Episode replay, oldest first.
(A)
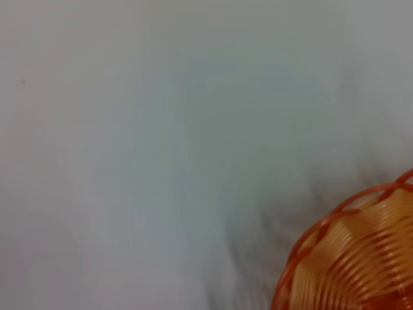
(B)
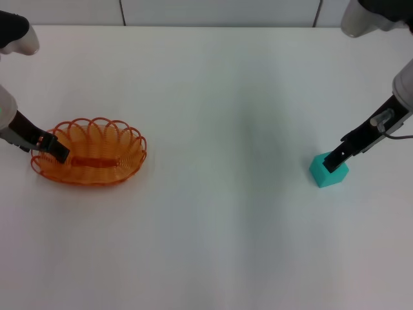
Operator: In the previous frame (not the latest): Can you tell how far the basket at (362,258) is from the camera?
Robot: 190 mm.
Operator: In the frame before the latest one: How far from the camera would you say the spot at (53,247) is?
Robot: 221 mm, roughly.
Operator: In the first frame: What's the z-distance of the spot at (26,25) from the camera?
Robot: That's 230 mm.
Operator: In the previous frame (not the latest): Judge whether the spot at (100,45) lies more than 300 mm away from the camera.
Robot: no
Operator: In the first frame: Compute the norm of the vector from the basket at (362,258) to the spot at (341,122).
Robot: I get 69 mm.
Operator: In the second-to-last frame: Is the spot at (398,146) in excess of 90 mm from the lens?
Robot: yes
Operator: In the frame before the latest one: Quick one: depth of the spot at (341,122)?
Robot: Around 210 mm.
